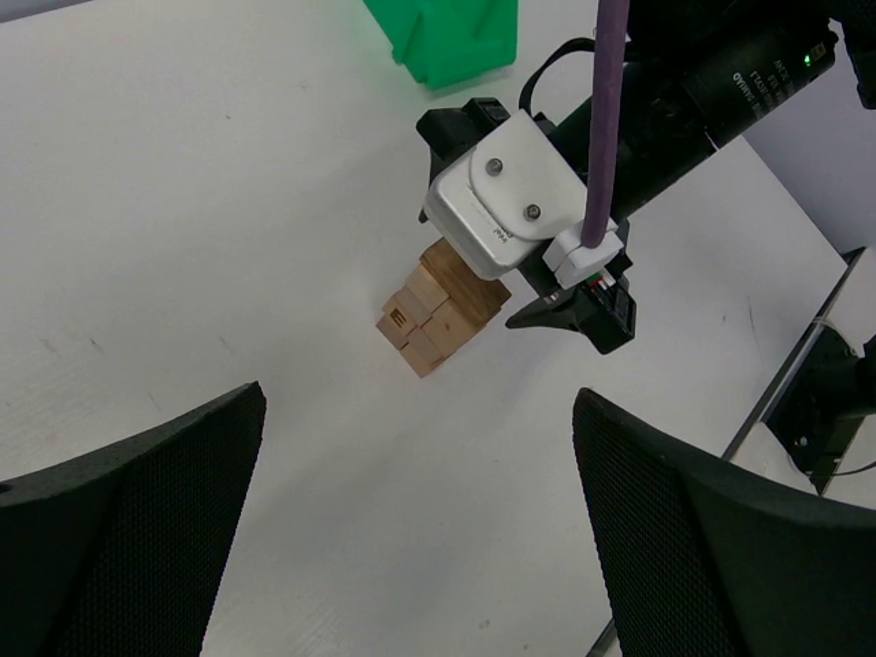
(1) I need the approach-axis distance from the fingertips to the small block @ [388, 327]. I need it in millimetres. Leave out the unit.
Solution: 205
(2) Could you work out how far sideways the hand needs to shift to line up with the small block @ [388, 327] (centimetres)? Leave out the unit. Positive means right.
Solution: -3.7
